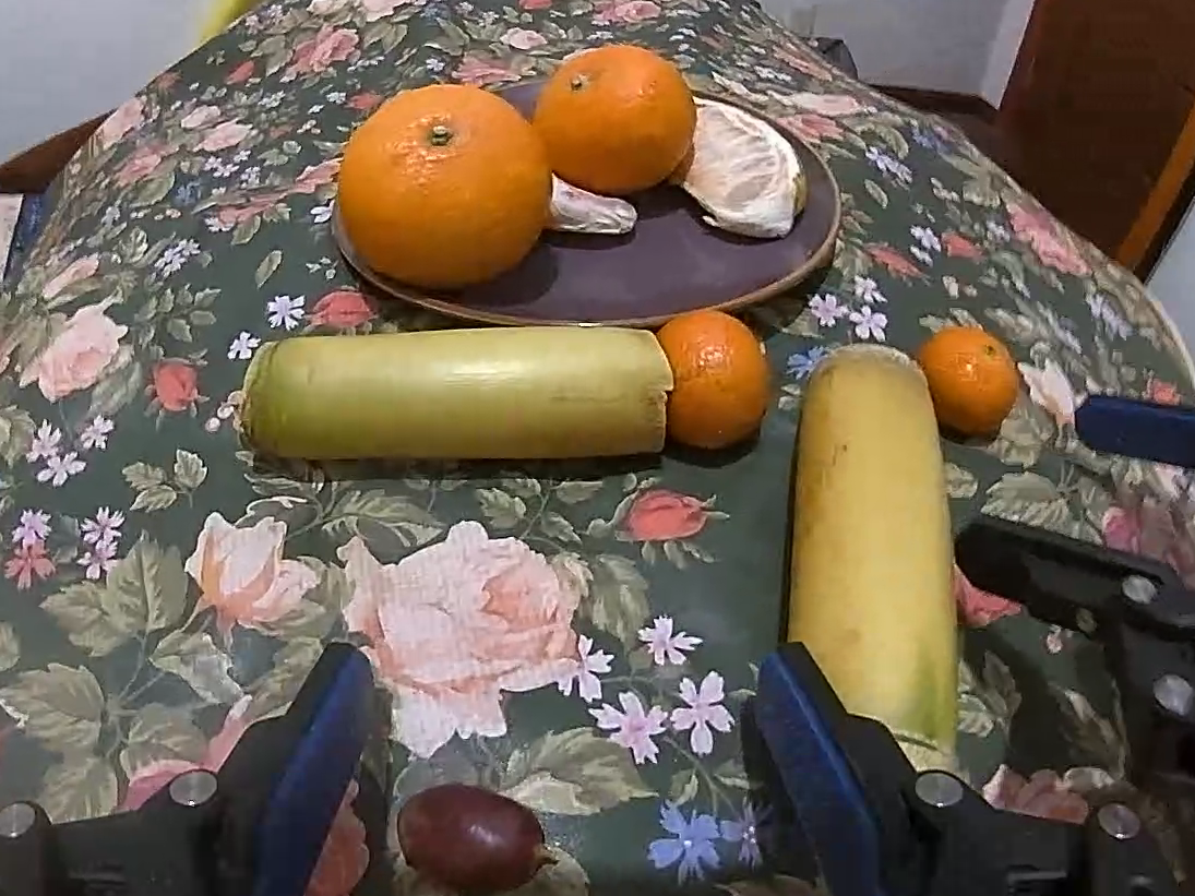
what depth is the dark plate at
In inches, please. Round it.
=> Close to 9 inches.
how far away is the big orange @ x=443, y=178 from the long yellow fruit @ x=873, y=562
In inches, please. Round it.
=> About 6 inches.
In this picture, how far from the camera is the big orange @ x=443, y=178? In inches, please. Round it.
=> The depth is 7 inches.
